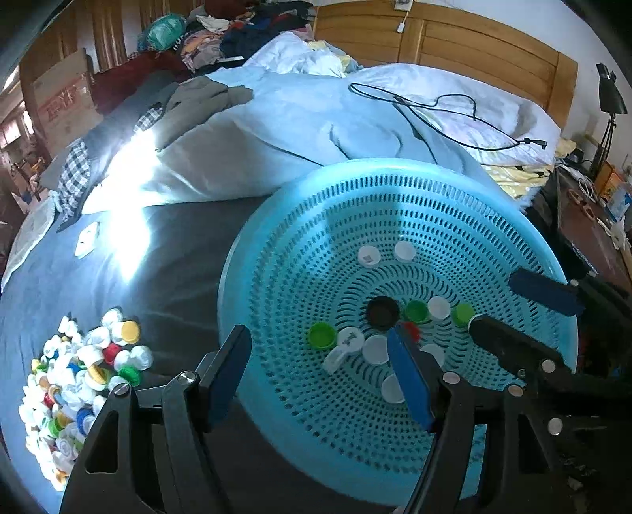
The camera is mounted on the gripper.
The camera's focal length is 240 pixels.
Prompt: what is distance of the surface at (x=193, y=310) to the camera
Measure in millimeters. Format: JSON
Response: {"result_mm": 283}

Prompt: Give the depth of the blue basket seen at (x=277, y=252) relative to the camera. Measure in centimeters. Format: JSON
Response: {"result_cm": 24.2}

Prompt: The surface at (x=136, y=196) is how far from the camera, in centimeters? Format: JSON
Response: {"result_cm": 42.3}

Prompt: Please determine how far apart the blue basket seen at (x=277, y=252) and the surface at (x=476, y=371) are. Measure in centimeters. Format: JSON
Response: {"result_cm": 27.0}

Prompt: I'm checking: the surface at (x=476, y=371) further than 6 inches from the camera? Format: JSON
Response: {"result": true}

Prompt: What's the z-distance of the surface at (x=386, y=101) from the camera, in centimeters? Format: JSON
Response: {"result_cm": 42.6}

